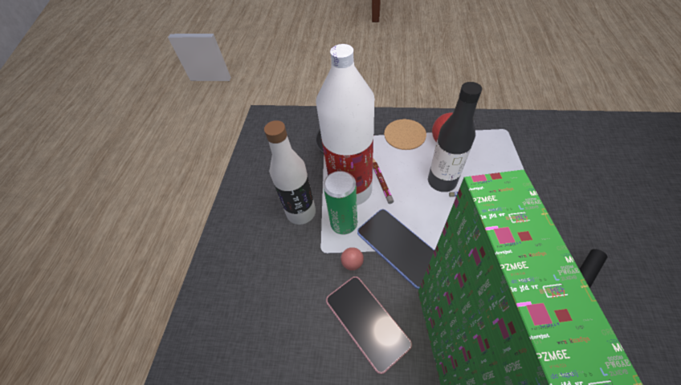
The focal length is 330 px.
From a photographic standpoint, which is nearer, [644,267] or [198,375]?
[198,375]

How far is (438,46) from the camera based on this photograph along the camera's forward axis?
2245mm

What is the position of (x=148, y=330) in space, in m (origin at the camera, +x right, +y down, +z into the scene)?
(-0.756, 0.541, 1.285)

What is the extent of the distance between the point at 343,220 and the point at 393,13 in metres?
2.466

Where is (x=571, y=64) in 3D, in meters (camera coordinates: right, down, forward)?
(1.440, -0.799, 2.040)

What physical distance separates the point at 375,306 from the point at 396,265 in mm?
80

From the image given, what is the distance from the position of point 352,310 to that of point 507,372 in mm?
307

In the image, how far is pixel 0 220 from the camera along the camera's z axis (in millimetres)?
1637

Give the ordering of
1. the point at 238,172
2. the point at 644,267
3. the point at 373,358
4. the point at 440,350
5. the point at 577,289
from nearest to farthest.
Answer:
the point at 577,289
the point at 440,350
the point at 373,358
the point at 644,267
the point at 238,172

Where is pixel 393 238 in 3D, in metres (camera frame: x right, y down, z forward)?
(0.098, 0.085, 0.601)

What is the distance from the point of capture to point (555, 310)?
0.726 ft

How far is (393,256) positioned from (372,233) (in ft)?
0.196

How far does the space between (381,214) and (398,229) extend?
0.151 ft

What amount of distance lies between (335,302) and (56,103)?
2.582 metres

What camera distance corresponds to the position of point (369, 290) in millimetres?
552

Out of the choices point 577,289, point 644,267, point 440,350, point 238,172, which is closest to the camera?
point 577,289

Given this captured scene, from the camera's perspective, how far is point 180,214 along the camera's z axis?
1.588 metres

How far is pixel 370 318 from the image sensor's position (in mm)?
526

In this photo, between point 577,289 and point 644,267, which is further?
point 644,267

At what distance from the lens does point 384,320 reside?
1.715 ft

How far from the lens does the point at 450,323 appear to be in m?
0.388

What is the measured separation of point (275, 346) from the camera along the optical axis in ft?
1.703
